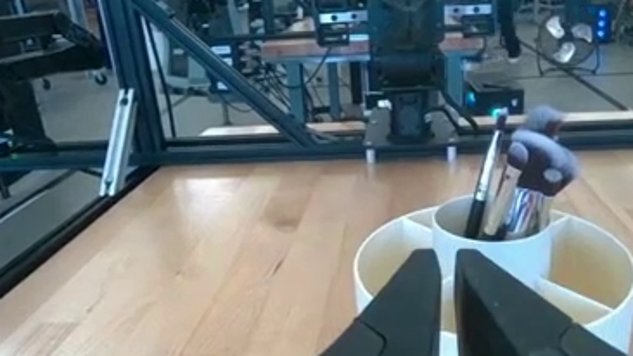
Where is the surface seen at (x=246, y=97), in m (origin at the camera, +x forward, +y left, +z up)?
(0.791, 0.092, 0.109)

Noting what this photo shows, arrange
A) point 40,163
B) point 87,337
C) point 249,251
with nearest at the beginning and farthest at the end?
1. point 87,337
2. point 249,251
3. point 40,163

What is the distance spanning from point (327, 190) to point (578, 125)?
1.378 ft

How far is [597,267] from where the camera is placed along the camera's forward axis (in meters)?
0.32

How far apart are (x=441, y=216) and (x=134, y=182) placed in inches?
21.46

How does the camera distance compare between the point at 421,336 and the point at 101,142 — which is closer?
the point at 421,336

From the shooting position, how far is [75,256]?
23.29 inches

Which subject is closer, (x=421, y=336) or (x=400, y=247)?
(x=421, y=336)

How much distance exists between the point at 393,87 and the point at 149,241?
1.170ft

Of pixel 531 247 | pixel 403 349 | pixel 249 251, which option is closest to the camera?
pixel 403 349

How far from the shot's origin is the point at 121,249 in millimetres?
597

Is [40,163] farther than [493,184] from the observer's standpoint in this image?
Yes

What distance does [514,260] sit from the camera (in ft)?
0.94

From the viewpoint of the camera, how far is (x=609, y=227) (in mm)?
529

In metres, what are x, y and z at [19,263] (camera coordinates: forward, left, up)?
(0.574, 0.280, -0.082)

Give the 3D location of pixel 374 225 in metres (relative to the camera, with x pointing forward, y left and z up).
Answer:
(0.587, -0.062, -0.050)

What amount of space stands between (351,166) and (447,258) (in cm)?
45.5

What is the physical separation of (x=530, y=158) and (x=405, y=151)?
49.0cm

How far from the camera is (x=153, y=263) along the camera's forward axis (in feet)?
1.84

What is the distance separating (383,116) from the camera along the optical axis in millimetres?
798

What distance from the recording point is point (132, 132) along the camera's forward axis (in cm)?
76.4

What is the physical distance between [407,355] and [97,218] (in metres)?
0.67

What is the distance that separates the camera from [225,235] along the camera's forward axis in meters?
0.60
